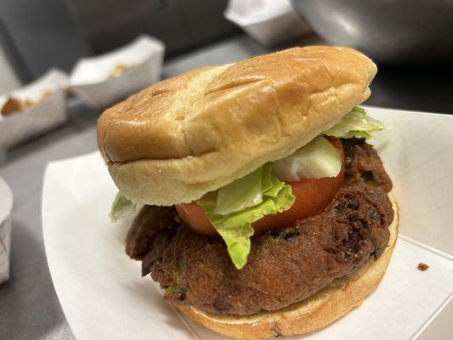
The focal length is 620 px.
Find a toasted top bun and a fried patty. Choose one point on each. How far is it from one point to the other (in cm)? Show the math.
Toasted top bun: at (228, 120), depth ≈ 22.6 cm
Fried patty: at (269, 252), depth ≈ 24.9 cm
Gap in the image plane ≈ 5.4 cm
Depth gap = 24.9 - 22.6 = 2.3 cm
Total distance = sqrt(gap in the image plane^2 + depth gap^2) = sqrt(5.4^2 + 2.3^2) = 5.9 cm
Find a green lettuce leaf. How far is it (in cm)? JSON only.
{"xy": [248, 214], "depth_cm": 24.2}
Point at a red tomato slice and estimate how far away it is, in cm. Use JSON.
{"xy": [299, 210], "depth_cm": 25.5}
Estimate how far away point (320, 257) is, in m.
0.244
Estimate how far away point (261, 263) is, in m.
0.247
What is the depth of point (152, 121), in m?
0.239
